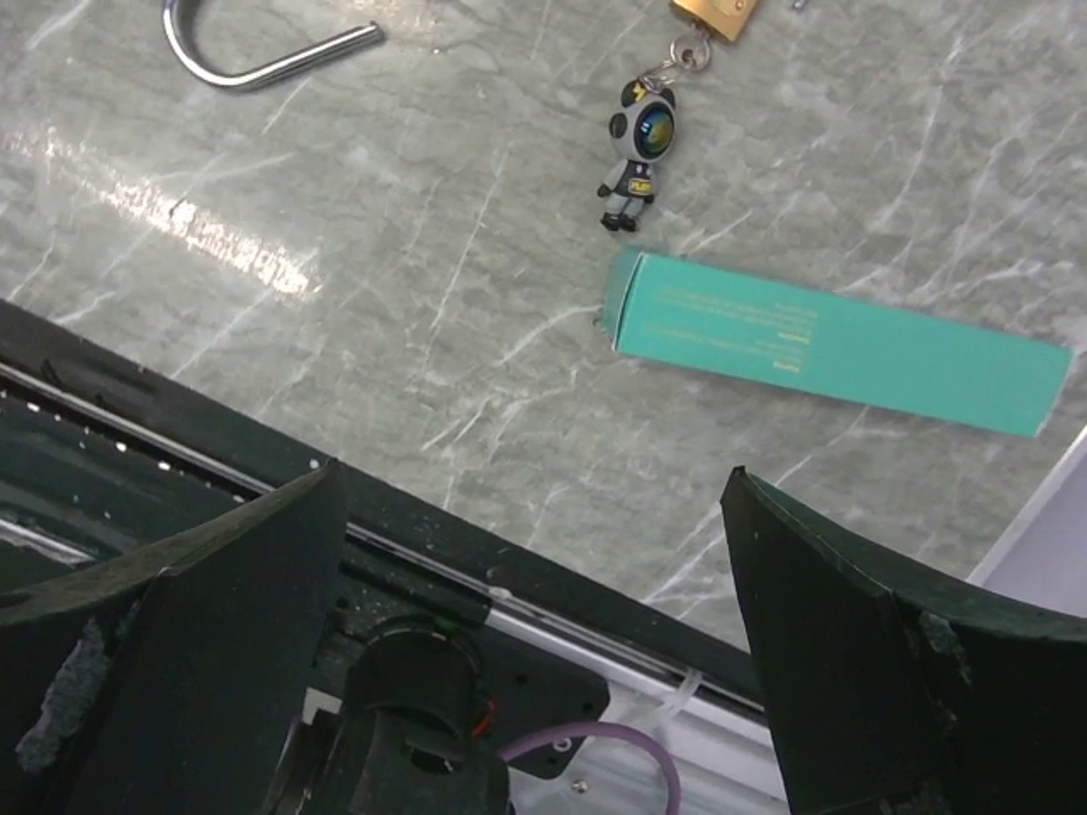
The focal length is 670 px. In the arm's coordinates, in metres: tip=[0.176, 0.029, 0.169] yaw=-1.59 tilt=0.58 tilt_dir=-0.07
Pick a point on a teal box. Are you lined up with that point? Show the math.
Teal box: at (676, 313)
Where the gripper would land: (537, 339)
Error right in the image: about 0.055 m
Error up in the image: about 0.020 m
Image right, in the arm's axes = (cos(yaw), sin(yaw)) = (cos(-1.59), sin(-1.59)) = (-0.019, -1.000)
Image up, in the arm's axes = (-sin(yaw), cos(yaw)) = (1.000, -0.019)
Move = error right * image right + error up * image up = 0.055 * (-0.019, -1.000) + 0.020 * (1.000, -0.019) = (0.019, -0.055) m
Goal = tip + move = (0.176, 0.029) + (0.019, -0.055) = (0.195, -0.026) m
Length of the move = sqrt(0.019^2 + (-0.055)^2) = 0.058 m
Lined up (within 0.02 m)? 0.058 >= 0.02, so no
